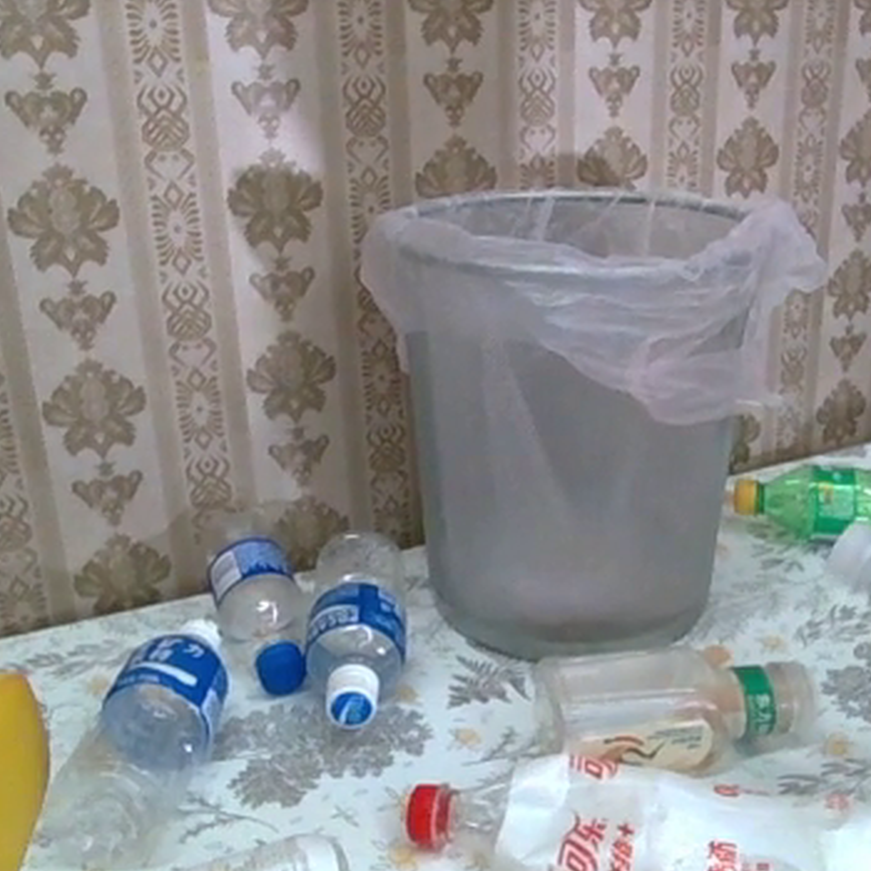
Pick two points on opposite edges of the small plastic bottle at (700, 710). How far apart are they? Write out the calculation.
Actual size ≈ 16.1 cm
Opposite edges: (536, 710), (815, 710)
Size in pixels = 815 - 536 = 279 px
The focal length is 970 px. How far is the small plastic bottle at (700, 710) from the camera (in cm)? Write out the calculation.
Depth = focal length × actual size / size in pixels = 970 × 16.1 / 279 = 56.0 cm
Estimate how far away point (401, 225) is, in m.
0.618
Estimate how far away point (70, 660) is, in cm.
66.2
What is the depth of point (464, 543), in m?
0.654
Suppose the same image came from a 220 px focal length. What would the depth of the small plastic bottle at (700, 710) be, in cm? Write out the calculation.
Depth = focal length × actual size / size in pixels = 220 × 16.1 / 279 = 12.7 cm
